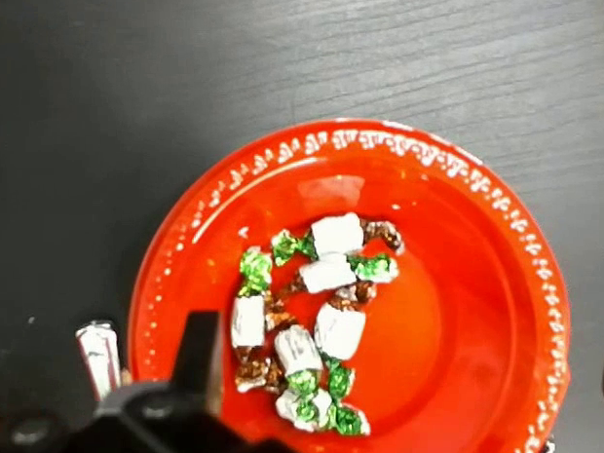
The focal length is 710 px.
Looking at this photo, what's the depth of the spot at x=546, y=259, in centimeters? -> Approx. 29.2 cm
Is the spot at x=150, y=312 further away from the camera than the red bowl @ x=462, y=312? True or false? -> False
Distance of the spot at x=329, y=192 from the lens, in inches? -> Approx. 12.2 in
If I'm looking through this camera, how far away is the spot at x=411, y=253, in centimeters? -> Approx. 33.0 cm
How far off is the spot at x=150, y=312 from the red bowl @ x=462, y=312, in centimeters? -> Approx. 14.2 cm
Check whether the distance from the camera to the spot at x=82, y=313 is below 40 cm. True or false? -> True
